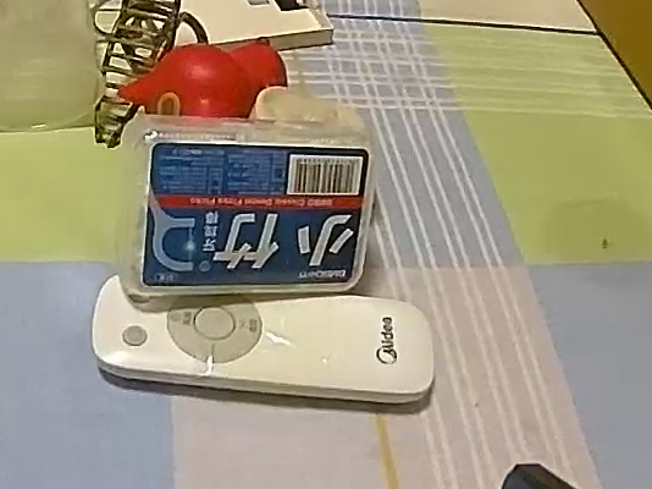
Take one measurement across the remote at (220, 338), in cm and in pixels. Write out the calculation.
Physical size ~ 11.8 cm
Opposite edges: (91, 328), (433, 355)
Size in pixels = sqrt((433 - 91)**2 + (355 - 328)**2) = 343 px
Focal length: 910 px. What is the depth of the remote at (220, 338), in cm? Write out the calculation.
Distance = focal length * physical size / size in pixels = 910 * 11.8 / 343 = 31.3 cm
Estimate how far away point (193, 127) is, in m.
0.29
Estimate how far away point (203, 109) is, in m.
0.35
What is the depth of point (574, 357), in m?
0.33
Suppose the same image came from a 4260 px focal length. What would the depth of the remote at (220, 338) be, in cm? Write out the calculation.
Distance = focal length * physical size / size in pixels = 4260 * 11.8 / 343 = 146.6 cm
